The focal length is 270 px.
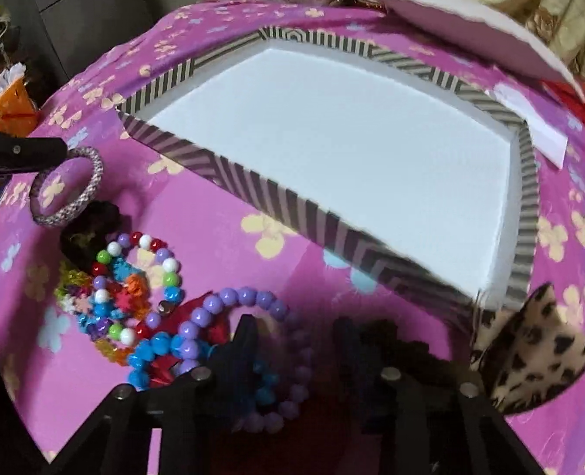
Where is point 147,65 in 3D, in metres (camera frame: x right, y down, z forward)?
(-0.216, -0.262, 0.295)

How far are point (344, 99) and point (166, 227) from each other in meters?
0.190

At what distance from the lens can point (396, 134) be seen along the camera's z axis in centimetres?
19.7

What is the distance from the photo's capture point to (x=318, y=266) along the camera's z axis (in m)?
0.145

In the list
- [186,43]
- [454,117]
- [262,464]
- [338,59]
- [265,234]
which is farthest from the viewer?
[186,43]

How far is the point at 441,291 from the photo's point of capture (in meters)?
0.103

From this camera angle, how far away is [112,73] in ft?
1.173

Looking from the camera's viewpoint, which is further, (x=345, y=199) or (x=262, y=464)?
(x=345, y=199)

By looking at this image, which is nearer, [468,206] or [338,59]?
[468,206]

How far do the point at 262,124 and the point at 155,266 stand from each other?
13.8 centimetres

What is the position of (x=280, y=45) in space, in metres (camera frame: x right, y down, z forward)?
(-0.015, -0.251, 0.280)

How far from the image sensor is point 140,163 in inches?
7.84

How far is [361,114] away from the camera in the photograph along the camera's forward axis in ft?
0.690

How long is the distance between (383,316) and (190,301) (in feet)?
0.331

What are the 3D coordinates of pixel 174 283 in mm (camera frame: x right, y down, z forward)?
(-66, 25, 137)

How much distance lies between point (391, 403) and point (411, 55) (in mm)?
436

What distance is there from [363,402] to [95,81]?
0.624m

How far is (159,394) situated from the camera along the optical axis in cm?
6.7

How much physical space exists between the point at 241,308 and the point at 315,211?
6.2cm

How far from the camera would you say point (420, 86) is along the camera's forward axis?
0.234 meters

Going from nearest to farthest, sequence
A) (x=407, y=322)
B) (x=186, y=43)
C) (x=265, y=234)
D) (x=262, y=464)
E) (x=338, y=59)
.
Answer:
(x=262, y=464) → (x=407, y=322) → (x=265, y=234) → (x=338, y=59) → (x=186, y=43)

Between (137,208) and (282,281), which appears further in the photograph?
(137,208)

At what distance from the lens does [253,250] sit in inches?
5.97
